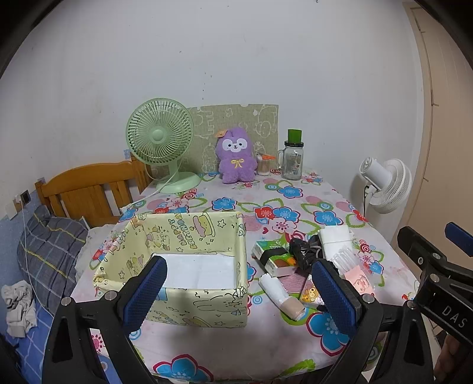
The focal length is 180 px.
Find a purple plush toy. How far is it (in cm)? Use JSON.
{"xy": [236, 155], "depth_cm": 62.2}
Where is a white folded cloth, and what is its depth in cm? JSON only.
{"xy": [335, 238], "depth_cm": 28.5}
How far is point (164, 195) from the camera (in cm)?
58.3
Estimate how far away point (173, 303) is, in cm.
16.7
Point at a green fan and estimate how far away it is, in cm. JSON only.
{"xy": [161, 142], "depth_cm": 47.0}
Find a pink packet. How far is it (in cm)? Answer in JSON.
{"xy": [359, 279], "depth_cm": 22.2}
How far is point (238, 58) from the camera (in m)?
0.535
